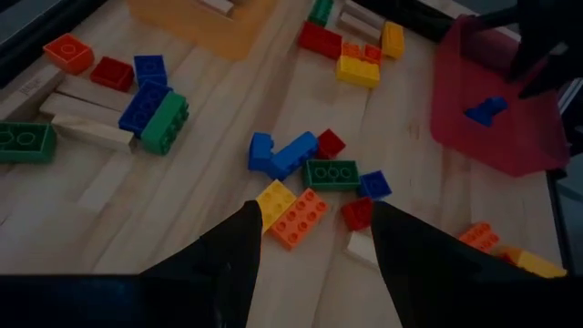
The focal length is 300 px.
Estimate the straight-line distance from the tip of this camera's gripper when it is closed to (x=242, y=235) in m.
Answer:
0.040

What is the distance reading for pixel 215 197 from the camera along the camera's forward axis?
31.8 cm

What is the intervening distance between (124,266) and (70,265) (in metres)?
0.043

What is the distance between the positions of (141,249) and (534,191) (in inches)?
22.05

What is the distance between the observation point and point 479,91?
53.7cm

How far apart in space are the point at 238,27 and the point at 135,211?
9.69 inches

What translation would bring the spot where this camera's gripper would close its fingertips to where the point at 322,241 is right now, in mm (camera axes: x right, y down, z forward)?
(23, 65, 220)

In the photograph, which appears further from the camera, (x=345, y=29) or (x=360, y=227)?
(x=345, y=29)

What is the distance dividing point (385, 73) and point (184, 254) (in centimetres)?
49.2

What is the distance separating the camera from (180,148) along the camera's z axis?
0.331 metres

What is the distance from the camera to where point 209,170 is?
0.329 meters

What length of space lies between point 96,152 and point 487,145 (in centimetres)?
50.3

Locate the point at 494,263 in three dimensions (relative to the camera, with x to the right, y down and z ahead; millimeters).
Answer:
(44, 21, 63)

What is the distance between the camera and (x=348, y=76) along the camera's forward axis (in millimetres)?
445

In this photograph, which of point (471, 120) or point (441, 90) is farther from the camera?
point (441, 90)

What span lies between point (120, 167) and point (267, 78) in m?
0.218

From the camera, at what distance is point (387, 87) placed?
47.6 centimetres

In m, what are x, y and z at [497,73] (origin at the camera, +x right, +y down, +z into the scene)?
(0.403, -0.184, 0.576)

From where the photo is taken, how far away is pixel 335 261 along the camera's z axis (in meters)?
0.323

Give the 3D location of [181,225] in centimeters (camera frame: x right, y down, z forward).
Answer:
(-11.2, 5.9, 29.6)

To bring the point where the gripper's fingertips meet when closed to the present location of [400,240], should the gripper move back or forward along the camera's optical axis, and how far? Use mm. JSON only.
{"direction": "back", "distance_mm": 25}

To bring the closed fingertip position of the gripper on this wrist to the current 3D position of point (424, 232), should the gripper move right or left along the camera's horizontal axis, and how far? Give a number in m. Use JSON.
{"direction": "right", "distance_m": 0.025}

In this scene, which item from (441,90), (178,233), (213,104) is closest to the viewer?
(178,233)

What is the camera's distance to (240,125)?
36.7 cm

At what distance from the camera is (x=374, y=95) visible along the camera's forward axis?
0.459 m

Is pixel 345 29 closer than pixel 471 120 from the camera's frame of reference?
No

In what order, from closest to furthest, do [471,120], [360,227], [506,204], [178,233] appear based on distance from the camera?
[178,233], [360,227], [471,120], [506,204]
